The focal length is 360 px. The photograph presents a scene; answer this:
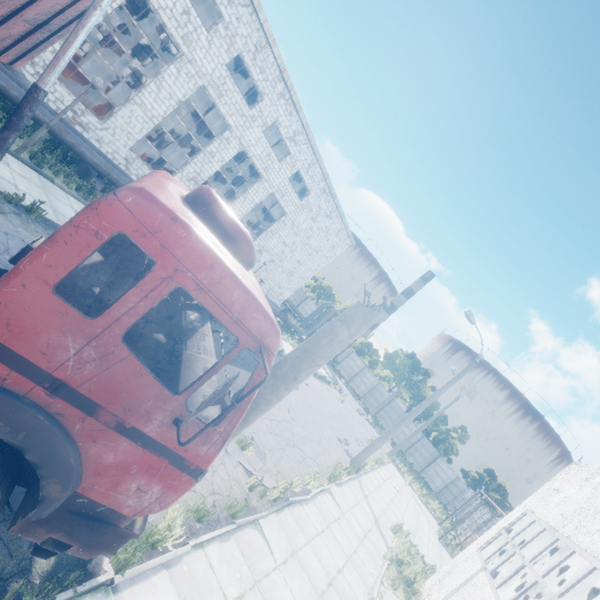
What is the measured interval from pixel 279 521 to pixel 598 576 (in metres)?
13.0

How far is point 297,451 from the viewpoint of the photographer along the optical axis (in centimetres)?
1339

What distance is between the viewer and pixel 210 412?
3.56 meters

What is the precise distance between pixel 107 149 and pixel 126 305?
65.0 ft

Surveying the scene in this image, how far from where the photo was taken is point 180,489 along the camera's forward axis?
3.43 meters

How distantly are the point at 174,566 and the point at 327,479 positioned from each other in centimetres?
938

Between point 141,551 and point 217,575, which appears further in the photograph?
point 217,575

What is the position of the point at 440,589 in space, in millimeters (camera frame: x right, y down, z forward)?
(5026, 10326, 12466)

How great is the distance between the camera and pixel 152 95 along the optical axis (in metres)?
18.4

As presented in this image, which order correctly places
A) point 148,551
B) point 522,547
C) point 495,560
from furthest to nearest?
point 495,560 → point 522,547 → point 148,551

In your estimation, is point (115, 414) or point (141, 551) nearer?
point (115, 414)

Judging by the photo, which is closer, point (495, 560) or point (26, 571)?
point (26, 571)

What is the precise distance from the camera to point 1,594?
138 inches

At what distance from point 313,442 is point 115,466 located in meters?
13.9

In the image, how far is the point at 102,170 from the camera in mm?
15089

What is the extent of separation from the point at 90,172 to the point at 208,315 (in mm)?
12955

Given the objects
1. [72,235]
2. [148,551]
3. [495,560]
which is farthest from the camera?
[495,560]

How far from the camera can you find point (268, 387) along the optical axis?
185 inches

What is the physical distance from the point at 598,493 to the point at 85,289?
13.8m

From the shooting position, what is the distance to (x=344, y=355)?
5252cm

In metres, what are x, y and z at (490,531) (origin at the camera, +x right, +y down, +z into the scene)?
(7.66, 9.30, 14.03)

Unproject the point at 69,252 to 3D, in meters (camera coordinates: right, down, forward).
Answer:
(-1.54, -0.31, 2.49)

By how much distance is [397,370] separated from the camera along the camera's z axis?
175 ft
